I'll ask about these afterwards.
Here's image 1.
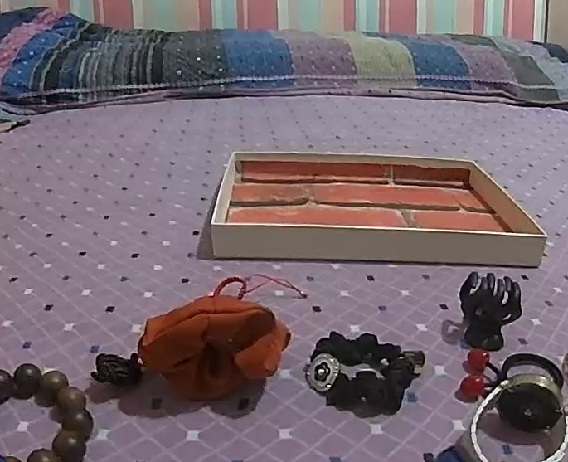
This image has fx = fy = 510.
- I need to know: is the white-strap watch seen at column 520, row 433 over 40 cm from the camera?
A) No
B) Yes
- A
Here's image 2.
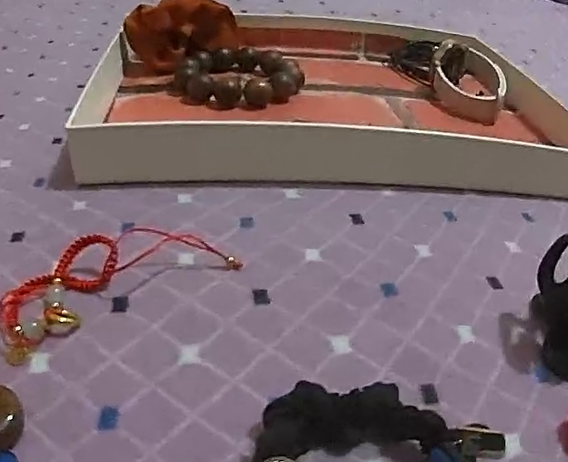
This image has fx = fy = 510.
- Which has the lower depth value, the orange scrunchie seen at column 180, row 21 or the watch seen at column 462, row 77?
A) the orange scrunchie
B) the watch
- A
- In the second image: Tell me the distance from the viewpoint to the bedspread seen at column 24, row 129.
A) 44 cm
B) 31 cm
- B
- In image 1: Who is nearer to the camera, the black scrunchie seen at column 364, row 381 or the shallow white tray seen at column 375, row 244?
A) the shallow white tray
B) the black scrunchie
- B
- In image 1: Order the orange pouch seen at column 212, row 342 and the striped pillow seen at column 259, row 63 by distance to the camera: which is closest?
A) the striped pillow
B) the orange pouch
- B
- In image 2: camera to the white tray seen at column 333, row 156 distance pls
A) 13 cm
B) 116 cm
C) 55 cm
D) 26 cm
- D
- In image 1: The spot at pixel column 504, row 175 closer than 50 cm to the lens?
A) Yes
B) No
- B
